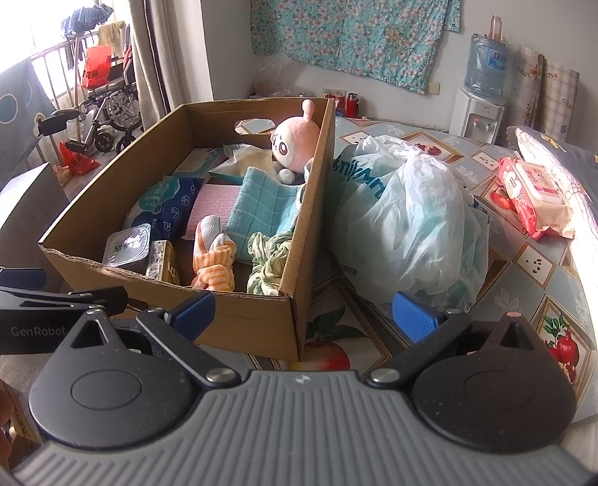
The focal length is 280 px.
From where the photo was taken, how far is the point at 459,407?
4.1cm

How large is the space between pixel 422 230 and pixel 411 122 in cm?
184.6

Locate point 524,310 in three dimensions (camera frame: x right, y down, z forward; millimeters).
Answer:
(288, 107, 269)

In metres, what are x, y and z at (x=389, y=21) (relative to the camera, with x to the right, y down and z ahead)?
(0.536, -1.295, 1.349)

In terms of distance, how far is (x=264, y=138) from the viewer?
522mm

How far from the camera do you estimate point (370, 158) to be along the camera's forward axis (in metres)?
0.324

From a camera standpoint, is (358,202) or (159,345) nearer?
(159,345)

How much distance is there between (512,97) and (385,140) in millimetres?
1661

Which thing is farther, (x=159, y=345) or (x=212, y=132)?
(x=212, y=132)

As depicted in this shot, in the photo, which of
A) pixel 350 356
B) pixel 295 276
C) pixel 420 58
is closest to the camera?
pixel 295 276

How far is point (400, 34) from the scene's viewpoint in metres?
1.385

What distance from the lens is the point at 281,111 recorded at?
0.477 metres

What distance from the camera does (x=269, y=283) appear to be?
257mm

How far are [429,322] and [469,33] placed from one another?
1941 millimetres

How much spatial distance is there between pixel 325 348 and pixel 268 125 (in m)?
0.406

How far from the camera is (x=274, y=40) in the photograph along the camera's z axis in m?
1.708

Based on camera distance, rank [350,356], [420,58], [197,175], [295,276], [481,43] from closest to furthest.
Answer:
1. [295,276]
2. [350,356]
3. [197,175]
4. [481,43]
5. [420,58]

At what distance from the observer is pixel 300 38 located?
1647 mm

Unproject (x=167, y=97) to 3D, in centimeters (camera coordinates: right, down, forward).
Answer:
(-83.5, -80.3, 143.7)

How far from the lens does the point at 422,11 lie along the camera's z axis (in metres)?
1.217

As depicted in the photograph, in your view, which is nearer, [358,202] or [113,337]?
[113,337]

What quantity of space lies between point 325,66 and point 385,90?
45.7 cm

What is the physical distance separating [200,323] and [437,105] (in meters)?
2.006
